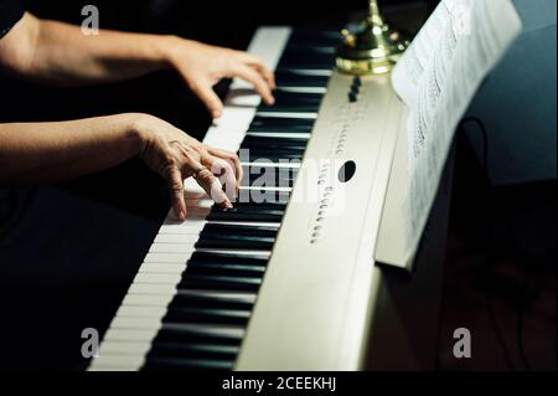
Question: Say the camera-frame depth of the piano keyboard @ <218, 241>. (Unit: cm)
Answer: Roughly 139 centimetres from the viewpoint.

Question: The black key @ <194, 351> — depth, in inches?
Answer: I'd say 49 inches.

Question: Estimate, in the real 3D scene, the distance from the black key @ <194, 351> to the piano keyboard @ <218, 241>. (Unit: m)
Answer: Close to 0.19 metres.

